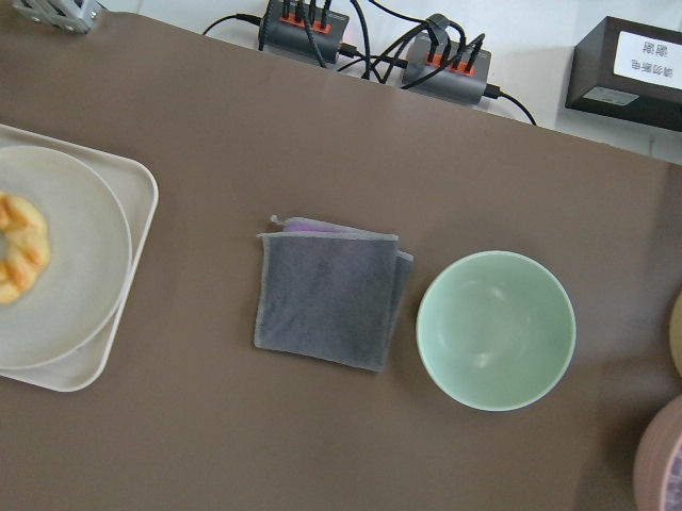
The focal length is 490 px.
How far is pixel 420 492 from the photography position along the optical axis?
17.91 inches

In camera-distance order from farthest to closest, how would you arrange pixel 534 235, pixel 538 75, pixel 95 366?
pixel 538 75, pixel 534 235, pixel 95 366

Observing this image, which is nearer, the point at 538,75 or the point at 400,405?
the point at 400,405

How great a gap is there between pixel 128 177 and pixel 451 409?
0.370 meters

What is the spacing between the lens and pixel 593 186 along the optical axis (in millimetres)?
481

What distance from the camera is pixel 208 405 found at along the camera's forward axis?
44.9 cm

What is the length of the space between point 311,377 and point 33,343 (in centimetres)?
25.3

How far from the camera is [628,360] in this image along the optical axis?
1.545 feet

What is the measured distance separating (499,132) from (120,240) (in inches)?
14.58

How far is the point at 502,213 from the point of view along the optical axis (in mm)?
474

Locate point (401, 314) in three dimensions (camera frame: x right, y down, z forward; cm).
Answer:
(5.5, 5.7, 45.9)

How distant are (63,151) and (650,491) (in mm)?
577

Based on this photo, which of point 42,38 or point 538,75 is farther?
point 538,75

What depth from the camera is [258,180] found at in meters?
0.461

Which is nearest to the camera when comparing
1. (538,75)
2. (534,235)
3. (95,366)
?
(95,366)

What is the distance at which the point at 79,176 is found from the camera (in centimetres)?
44.9

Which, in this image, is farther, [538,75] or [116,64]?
[538,75]

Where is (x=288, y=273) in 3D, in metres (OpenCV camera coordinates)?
(-0.049, 0.017, 0.448)

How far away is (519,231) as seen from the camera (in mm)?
474

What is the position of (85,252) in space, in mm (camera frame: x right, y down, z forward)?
(-233, -1, 448)

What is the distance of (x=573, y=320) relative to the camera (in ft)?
1.407

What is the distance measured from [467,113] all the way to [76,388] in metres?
0.444

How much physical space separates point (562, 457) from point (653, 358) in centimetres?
13.0
